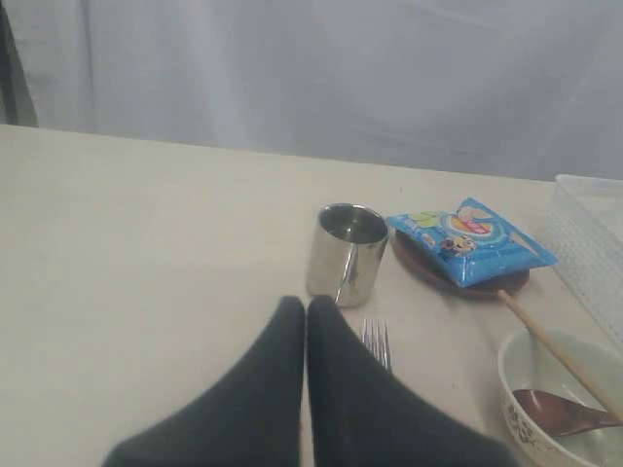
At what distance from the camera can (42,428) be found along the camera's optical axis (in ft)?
1.059

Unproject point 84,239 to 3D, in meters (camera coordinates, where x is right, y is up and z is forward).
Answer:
(-0.233, -0.028, 0.497)

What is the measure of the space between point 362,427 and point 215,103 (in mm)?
1039

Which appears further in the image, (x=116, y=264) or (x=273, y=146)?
(x=273, y=146)

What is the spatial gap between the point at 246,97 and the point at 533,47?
0.627m

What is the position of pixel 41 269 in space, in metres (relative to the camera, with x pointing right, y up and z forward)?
(-0.251, -0.053, 0.452)

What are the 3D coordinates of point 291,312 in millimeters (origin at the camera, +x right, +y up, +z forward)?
(-4, -22, 104)

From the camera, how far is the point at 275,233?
55.8 cm

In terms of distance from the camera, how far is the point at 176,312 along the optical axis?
430 mm

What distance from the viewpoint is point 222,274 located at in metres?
0.483

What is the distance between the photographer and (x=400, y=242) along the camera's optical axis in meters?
0.550

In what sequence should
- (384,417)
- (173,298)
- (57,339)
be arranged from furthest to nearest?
(173,298) > (57,339) > (384,417)

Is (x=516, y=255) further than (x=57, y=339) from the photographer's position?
Yes

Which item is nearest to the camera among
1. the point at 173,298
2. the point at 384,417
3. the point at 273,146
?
the point at 384,417

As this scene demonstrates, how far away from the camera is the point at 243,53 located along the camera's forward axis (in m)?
0.993

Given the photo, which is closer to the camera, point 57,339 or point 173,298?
point 57,339

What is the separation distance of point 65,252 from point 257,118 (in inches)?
25.99

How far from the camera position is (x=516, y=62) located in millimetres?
1056

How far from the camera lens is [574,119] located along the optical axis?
113.4 centimetres

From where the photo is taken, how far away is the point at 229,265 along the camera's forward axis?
1.632ft

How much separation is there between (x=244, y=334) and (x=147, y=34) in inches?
29.58

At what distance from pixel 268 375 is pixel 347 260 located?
1.156 feet

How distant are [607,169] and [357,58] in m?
0.707
